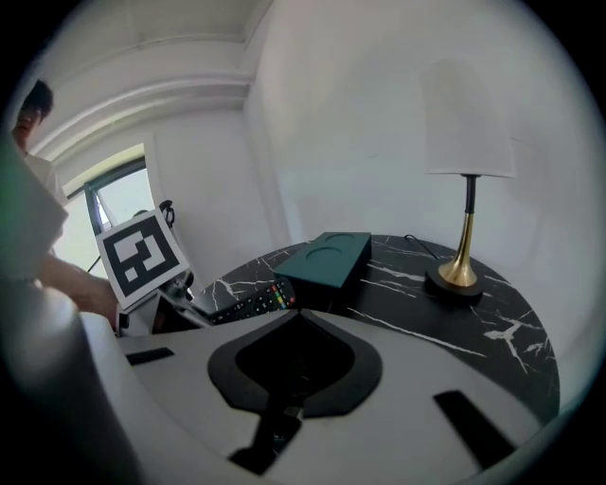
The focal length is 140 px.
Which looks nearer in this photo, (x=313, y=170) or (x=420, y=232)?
(x=420, y=232)

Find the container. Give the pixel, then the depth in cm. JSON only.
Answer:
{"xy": [328, 260], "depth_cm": 28.4}

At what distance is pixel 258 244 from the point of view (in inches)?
61.54

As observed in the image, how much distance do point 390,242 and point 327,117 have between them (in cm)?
58.0

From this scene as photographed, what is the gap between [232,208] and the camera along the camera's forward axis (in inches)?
52.79

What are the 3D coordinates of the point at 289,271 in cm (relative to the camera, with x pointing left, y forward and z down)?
(2.9, 27.5, 5.8)

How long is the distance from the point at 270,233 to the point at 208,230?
65.8cm

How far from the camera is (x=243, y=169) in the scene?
1.318 meters

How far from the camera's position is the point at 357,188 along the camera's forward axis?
547 millimetres

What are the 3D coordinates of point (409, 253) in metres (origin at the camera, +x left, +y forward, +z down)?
(-0.298, 0.352, 0.033)

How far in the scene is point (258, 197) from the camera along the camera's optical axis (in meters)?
1.462

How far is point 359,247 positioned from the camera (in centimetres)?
30.9

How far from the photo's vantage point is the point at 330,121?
0.503 meters

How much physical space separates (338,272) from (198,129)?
68.56 inches

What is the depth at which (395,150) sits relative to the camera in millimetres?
369

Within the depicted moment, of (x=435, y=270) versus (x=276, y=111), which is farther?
(x=276, y=111)

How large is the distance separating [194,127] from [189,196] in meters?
0.699

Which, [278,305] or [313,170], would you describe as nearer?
[278,305]
